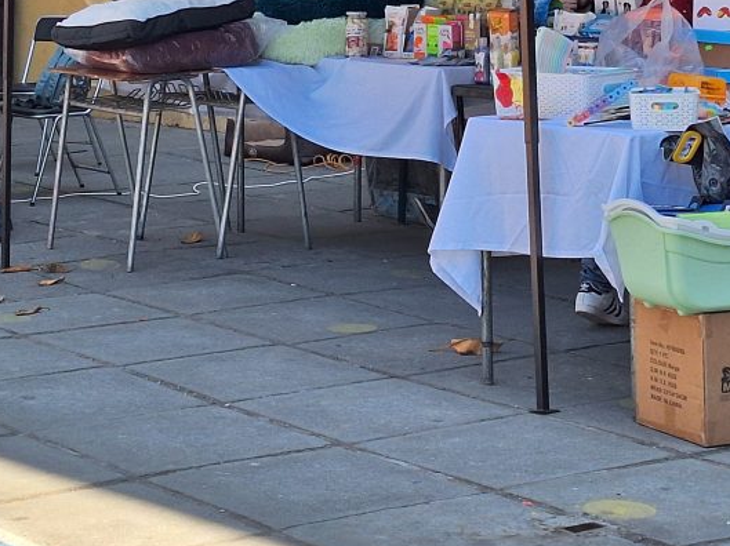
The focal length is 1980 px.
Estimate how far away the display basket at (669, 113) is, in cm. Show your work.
Opposite edges: (629, 108), (700, 108)
Actual size ~ 22.6 cm
Apparent size = 700 - 629 = 71 px
Depth = focal length * actual size / apparent size = 1980 * 22.6 / 71 = 630.3 cm
